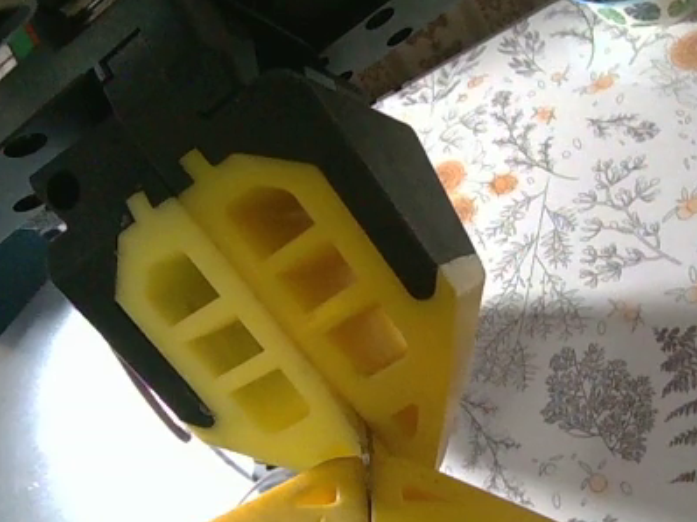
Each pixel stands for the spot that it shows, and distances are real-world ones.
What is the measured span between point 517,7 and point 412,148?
61.3 centimetres

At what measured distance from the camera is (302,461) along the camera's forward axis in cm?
11.3

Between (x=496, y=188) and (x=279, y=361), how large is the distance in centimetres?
41.2

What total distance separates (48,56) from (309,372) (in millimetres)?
60

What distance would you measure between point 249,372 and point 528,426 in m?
0.303

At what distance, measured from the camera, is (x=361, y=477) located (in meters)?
0.084

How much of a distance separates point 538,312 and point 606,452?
0.096 metres

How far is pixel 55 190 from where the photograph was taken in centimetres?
10.5

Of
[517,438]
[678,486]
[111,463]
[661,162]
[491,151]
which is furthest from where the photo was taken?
[111,463]

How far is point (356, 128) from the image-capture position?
9.8 cm

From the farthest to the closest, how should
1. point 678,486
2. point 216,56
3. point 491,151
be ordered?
1. point 491,151
2. point 678,486
3. point 216,56

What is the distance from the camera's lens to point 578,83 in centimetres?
50.9

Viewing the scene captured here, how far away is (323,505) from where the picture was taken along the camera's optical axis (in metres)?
0.078

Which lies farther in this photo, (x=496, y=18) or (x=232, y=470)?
(x=496, y=18)

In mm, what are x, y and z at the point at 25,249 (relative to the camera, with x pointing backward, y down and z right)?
(-765, -13, -360)

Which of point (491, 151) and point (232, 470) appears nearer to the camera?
point (232, 470)

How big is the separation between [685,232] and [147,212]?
0.369 meters

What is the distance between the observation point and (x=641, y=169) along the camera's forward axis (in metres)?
0.433

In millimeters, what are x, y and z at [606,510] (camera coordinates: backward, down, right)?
(-332, 121, 125)

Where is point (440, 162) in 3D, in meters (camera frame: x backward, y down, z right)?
(-0.546, -0.080, 0.074)

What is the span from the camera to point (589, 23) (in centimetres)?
54.0

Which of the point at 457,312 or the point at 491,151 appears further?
the point at 491,151

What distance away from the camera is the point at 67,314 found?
0.735 m
